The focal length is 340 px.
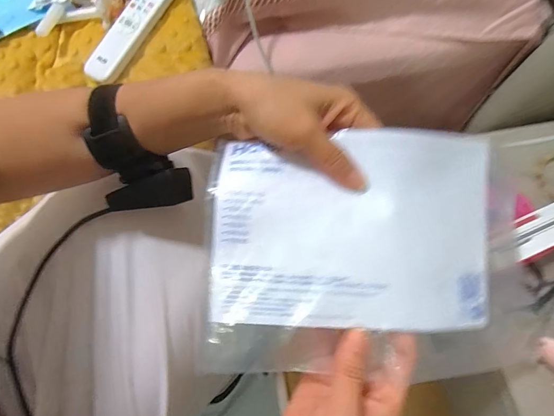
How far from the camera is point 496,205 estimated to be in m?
0.358

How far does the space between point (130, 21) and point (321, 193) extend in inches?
11.82

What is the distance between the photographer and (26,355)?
31.6 cm

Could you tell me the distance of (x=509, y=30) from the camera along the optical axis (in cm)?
40.0

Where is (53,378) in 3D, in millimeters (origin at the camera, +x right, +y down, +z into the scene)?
(-207, 157, 313)

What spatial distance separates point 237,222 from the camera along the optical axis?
0.242m

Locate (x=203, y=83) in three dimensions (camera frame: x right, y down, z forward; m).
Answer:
(-0.052, -0.087, 0.232)

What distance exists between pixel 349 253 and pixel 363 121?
9.4 cm

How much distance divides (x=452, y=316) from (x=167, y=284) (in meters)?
0.245

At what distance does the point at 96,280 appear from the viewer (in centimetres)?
32.2

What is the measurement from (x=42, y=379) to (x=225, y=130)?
285 millimetres

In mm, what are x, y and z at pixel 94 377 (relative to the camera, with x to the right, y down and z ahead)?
(-170, 156, 316)

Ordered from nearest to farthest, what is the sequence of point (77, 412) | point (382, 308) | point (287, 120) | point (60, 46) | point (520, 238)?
point (287, 120) → point (382, 308) → point (77, 412) → point (520, 238) → point (60, 46)

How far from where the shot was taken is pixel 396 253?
24.5 centimetres

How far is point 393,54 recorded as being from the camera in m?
0.419

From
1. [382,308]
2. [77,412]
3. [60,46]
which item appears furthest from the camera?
[60,46]

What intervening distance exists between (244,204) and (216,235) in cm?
3.0

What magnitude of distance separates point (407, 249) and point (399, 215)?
0.024m

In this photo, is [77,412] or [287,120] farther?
[77,412]

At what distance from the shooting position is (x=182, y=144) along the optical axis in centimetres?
27.3

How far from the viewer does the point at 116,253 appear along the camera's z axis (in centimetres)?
32.0

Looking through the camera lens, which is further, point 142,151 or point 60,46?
point 60,46

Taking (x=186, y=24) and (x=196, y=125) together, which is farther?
(x=186, y=24)
